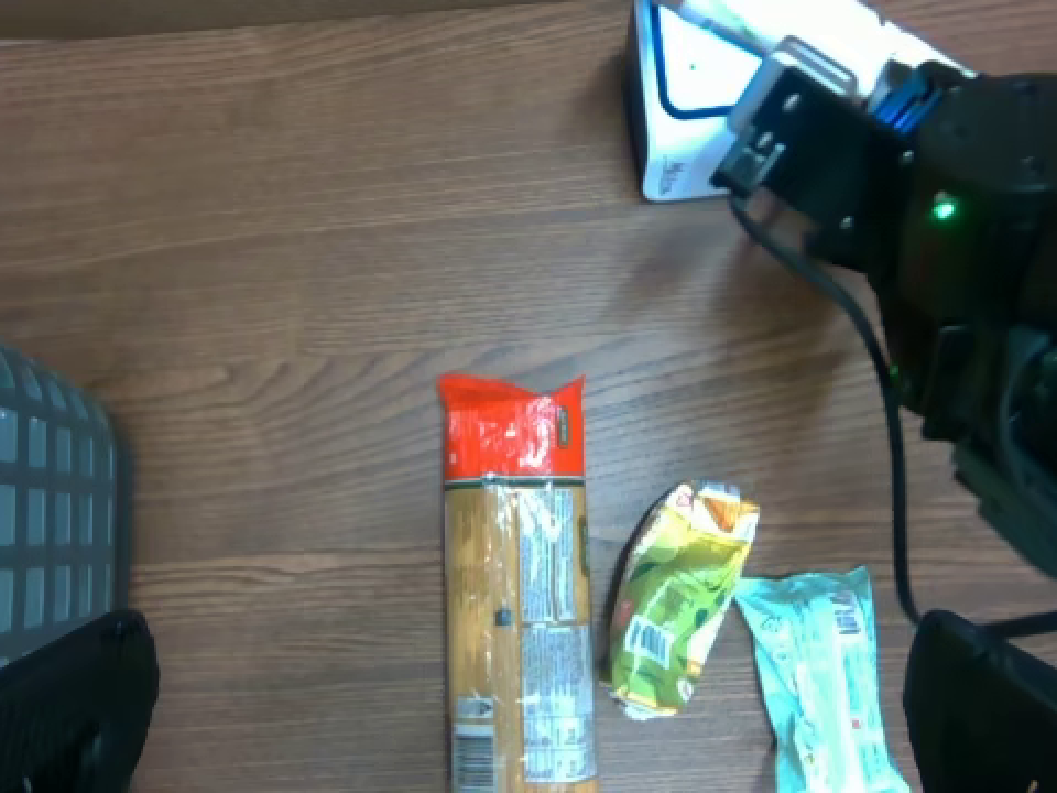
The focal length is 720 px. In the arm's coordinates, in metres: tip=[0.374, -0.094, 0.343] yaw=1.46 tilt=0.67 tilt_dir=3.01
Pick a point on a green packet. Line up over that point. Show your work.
Green packet: at (694, 538)
Where the gripper would land: (509, 579)
Offset right in the image: about 0.105 m
Offset up in the image: about 0.024 m
Image right, in the arm's axes = (cos(yaw), sin(yaw)) = (cos(1.46), sin(1.46)) = (0.111, 0.994)
Image up, in the arm's axes = (-sin(yaw), cos(yaw)) = (-0.994, 0.111)
Move = offset right * image right + offset up * image up = 0.105 * (0.111, 0.994) + 0.024 * (-0.994, 0.111) = (-0.012, 0.107) m
Target = tip + move = (0.374, -0.094) + (-0.012, 0.107) = (0.362, 0.013) m
Length of the move = sqrt((-0.012)^2 + 0.107^2) = 0.108 m
Lined up to begin with (within 0.02 m)? 0.108 >= 0.02, so no
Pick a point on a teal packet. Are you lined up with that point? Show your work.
Teal packet: at (807, 609)
Where the gripper would land: (509, 579)
Offset right in the image: about 0.174 m
Offset up in the image: about -0.016 m
Image right, in the arm's axes = (cos(yaw), sin(yaw)) = (cos(1.46), sin(1.46)) = (0.111, 0.994)
Image up, in the arm's axes = (-sin(yaw), cos(yaw)) = (-0.994, 0.111)
Move = offset right * image right + offset up * image up = 0.174 * (0.111, 0.994) + (-0.016) * (-0.994, 0.111) = (0.035, 0.171) m
Target = tip + move = (0.374, -0.094) + (0.035, 0.171) = (0.409, 0.077) m
Length of the move = sqrt(0.035^2 + 0.171^2) = 0.175 m
Lined up (within 0.02 m)? 0.175 >= 0.02, so no
